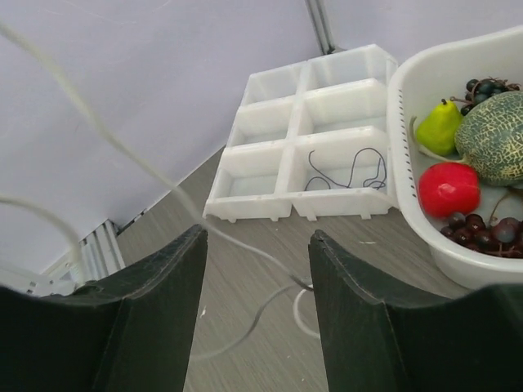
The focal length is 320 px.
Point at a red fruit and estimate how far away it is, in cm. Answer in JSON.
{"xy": [448, 188], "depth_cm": 40.7}
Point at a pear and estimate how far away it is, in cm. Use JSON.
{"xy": [440, 125], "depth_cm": 46.6}
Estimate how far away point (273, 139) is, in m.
0.703
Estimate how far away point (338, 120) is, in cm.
64.7
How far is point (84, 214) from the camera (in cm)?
75.1
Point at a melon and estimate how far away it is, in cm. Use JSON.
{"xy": [494, 147], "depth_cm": 38.2}
